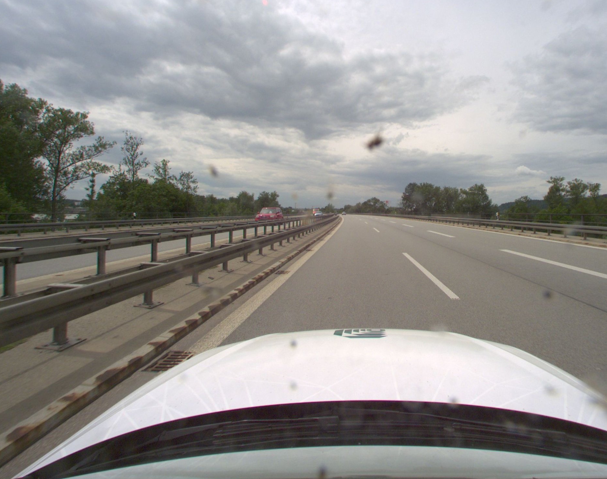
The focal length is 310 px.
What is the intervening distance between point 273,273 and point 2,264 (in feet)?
15.1

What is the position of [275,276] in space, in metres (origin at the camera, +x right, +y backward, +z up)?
(-0.60, -7.88, -0.85)

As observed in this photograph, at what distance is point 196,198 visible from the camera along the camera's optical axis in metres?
75.8

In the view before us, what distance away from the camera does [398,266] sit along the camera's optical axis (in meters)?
8.18

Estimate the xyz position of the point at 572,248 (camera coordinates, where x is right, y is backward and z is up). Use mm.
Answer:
(9418, -9668, -388)

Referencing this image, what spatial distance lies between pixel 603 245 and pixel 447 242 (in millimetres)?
5687

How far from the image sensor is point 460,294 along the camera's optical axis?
5200 mm

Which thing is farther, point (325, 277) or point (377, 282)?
point (325, 277)

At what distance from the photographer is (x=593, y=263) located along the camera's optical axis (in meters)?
7.08

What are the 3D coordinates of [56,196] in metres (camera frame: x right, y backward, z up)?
(-48.91, -72.53, 9.02)

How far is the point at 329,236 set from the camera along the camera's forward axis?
19693 millimetres

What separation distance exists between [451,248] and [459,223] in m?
20.1

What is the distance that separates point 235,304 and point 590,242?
1366 cm

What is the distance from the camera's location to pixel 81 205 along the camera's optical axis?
2994 inches

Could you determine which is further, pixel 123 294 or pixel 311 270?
pixel 311 270

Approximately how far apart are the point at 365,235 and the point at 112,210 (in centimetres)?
3981

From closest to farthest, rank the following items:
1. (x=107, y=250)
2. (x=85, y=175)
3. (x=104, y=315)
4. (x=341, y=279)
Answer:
(x=104, y=315), (x=107, y=250), (x=341, y=279), (x=85, y=175)

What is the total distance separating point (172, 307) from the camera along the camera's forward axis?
5.08 m

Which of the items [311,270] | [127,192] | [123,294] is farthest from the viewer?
[127,192]

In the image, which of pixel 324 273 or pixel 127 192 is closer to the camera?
pixel 324 273

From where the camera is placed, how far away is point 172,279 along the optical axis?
502cm

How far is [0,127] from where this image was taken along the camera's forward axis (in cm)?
5070

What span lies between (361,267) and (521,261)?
447 centimetres
